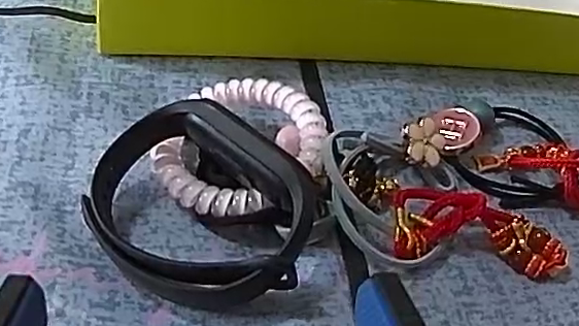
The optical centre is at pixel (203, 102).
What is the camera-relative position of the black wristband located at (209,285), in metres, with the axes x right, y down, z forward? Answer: (0.003, 0.042, 0.160)
